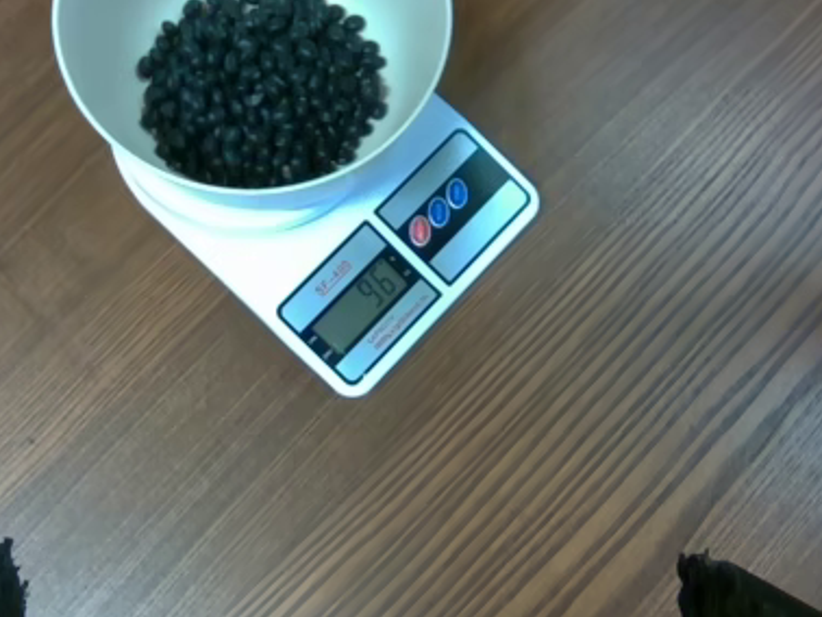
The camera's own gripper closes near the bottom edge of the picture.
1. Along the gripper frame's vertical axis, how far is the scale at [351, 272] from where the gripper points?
Down: 5.6cm
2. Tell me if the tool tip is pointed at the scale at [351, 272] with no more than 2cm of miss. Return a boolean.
False
